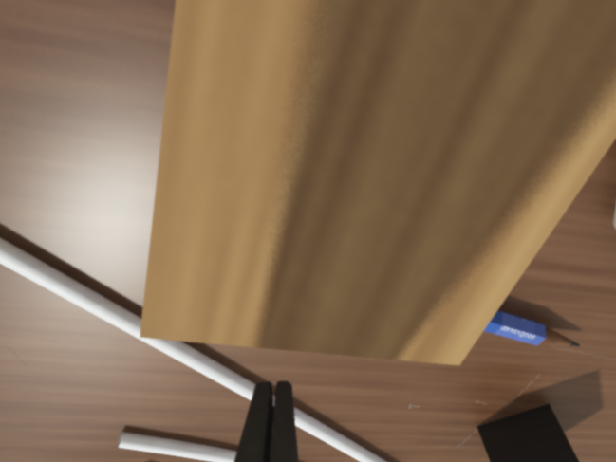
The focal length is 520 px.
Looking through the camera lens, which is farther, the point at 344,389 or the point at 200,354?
the point at 344,389

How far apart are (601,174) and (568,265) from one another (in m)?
0.029

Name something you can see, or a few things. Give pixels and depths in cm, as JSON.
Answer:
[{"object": "block", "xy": [532, 451], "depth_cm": 17.5}]

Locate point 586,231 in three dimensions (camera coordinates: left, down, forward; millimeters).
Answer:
(-72, 0, 133)

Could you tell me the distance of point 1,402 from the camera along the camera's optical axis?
15.3 centimetres

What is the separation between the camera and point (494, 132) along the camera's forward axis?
5.6 cm

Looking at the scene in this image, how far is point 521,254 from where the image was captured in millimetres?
68

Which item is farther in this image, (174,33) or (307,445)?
(307,445)

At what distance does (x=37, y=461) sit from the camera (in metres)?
0.174

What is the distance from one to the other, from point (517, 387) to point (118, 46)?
0.159 m

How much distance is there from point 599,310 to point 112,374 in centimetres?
14.4

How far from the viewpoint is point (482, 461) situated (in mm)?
207

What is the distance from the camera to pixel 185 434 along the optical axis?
17.3 centimetres

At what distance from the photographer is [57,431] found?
165 mm

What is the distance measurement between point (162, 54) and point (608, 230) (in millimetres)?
116

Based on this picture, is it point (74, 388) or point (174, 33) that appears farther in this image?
point (74, 388)

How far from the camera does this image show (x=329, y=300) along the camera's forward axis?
70 mm

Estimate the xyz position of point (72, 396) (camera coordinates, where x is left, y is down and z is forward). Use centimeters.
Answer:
(6.9, 4.9, 15.5)
